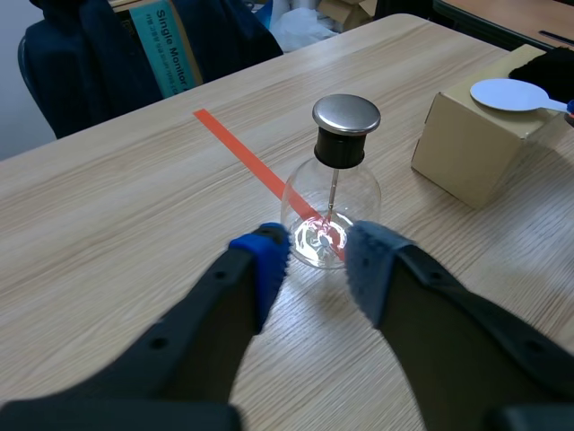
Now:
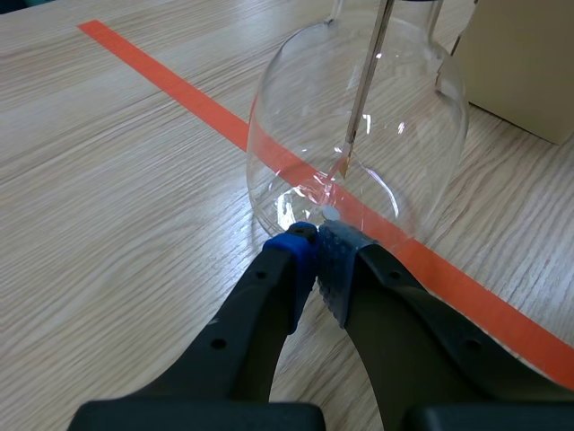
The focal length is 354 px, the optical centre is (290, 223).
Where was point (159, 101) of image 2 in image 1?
[238, 167]
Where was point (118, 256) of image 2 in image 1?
[216, 254]
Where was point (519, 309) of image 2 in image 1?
hidden
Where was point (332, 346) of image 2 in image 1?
[312, 305]
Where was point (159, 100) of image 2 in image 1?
[238, 167]
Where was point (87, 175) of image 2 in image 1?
[200, 210]
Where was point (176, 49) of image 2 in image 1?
[250, 132]
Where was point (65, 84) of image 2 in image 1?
[188, 154]
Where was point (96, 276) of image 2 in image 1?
[206, 262]
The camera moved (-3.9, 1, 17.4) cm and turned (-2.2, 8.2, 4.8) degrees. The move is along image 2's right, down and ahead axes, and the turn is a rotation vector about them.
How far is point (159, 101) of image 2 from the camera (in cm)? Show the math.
In image 1: (238, 167)
Lens distortion: small
Without the rotation = (238, 167) rotated by (2.2, -8.2, -4.8) degrees = (179, 158)
Parallax in y = 158 - 101 = 57 px
Pixels from centre = 158 - 223 = -65 px
Depth = (focal length * move down - pixels from centre * move ahead) / parallax = (354 * 1 - (-65) * 17.4) / 57 = (354 - (-1131)) / 57 = 1485 / 57 = 26.1 cm
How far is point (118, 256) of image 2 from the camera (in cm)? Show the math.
In image 1: (216, 254)
Lens distortion: small
Without the rotation = (216, 254) rotated by (2.2, -8.2, -4.8) degrees = (164, 250)
Parallax in x = 164 - 118 = 46 px
Pixels from centre = 164 - 290 = -126 px
Depth = (focal length * move right - pixels from centre * move ahead) / parallax = (354 * (-3.9) - (-126) * 17.4) / 46 = (-1380.6 - (-2192.4)) / 46 = 811.8 / 46 = 17.6 cm
